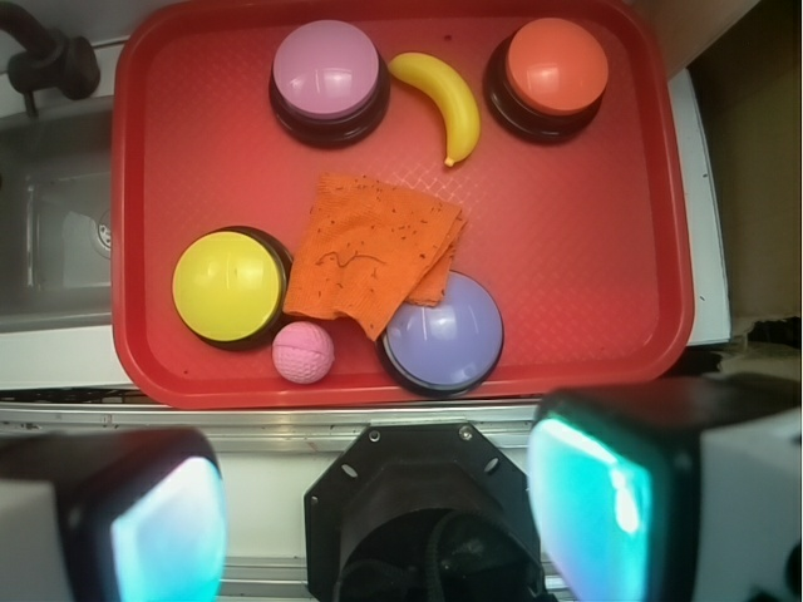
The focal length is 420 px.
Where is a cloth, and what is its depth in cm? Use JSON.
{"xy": [368, 256], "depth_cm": 25.2}
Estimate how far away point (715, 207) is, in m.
0.305
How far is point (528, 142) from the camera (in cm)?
30.3
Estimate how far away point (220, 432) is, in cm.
29.0
